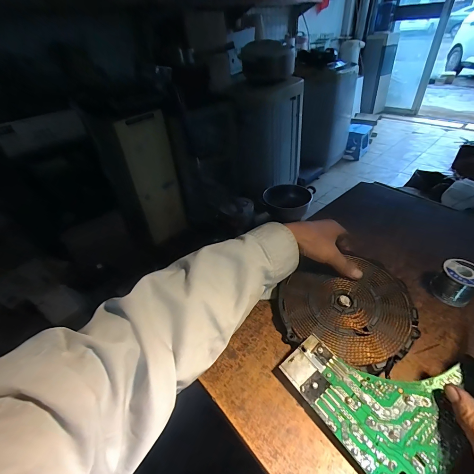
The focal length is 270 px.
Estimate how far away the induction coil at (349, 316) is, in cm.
39.0
